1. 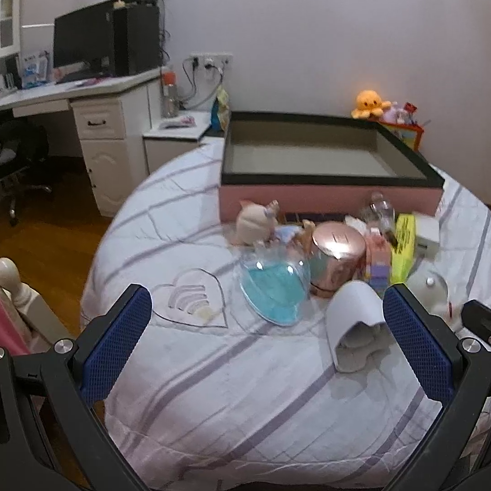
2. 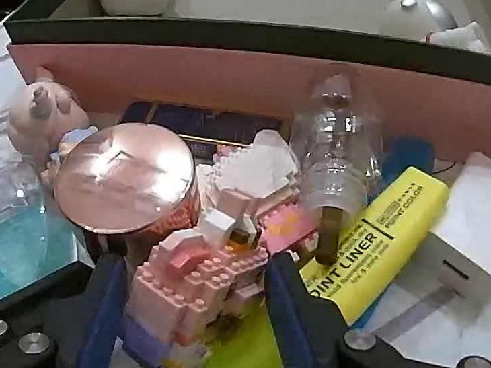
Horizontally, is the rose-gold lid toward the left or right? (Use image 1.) Right.
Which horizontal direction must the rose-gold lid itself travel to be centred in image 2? Right.
